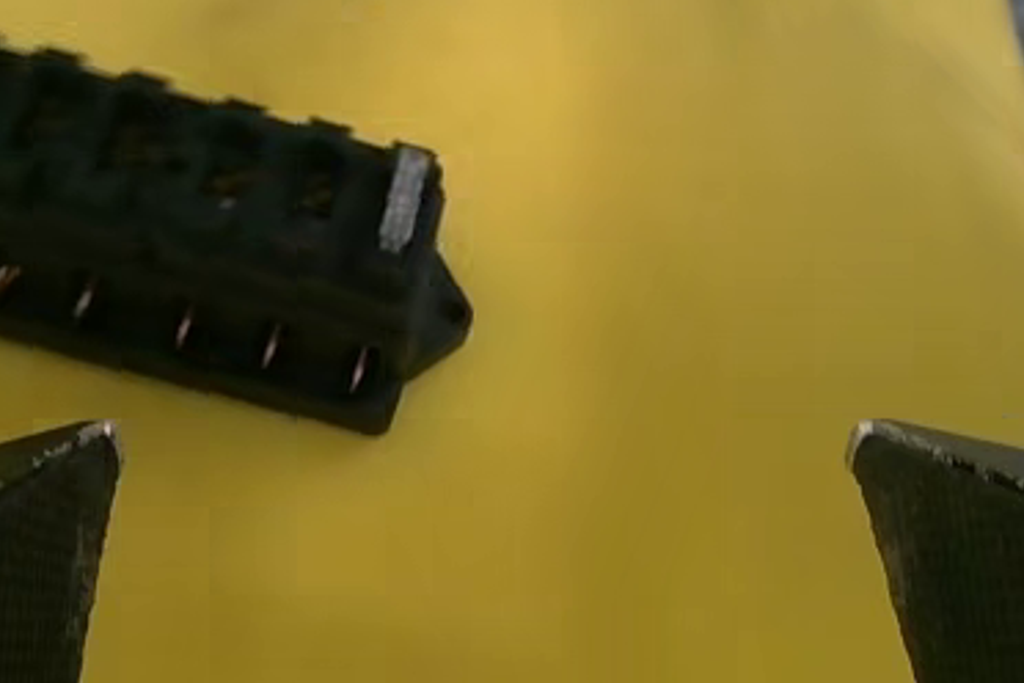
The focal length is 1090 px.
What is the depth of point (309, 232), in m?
0.169
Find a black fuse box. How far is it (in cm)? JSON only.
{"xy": [114, 221], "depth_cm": 16.5}
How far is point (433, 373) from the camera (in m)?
0.198
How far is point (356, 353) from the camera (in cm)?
18.0
